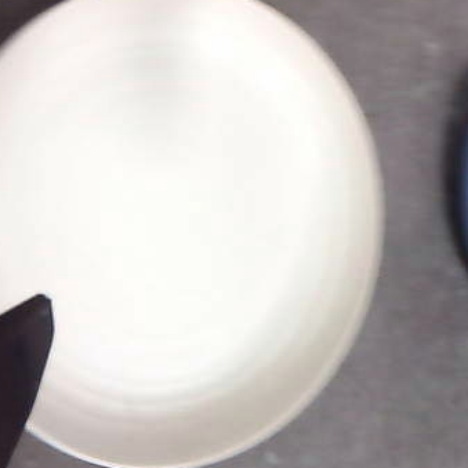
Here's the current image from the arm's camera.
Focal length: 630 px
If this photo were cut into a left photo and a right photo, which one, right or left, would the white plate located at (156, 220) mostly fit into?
Left.

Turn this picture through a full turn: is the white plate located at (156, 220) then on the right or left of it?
Left.

